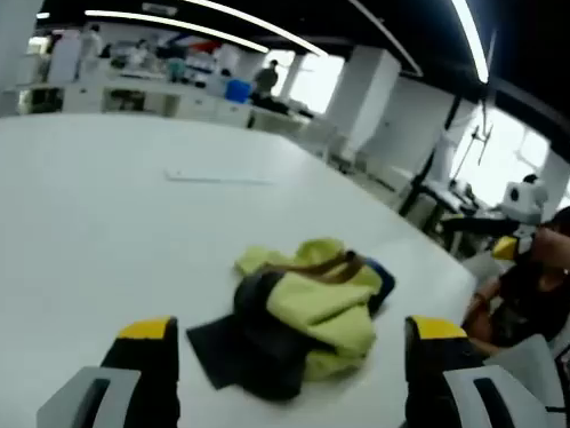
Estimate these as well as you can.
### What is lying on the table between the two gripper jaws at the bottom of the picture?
It is a crumpled piece of yellow-green and dark cloth.

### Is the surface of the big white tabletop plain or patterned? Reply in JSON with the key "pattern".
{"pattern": "plain"}

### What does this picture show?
A gripper's two jaws reach toward a crumpled yellow-green and dark cloth on a white table in a large, bright workspace.

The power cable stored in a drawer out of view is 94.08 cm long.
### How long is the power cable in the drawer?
94.08 cm

### Estimate how far from the lens the spot at pixel column 342, row 101 is. I need it in millimetres.
4148 mm

### Give me the range from the camera to the spot at pixel column 308, row 222. I need it in millimetres.
531 mm

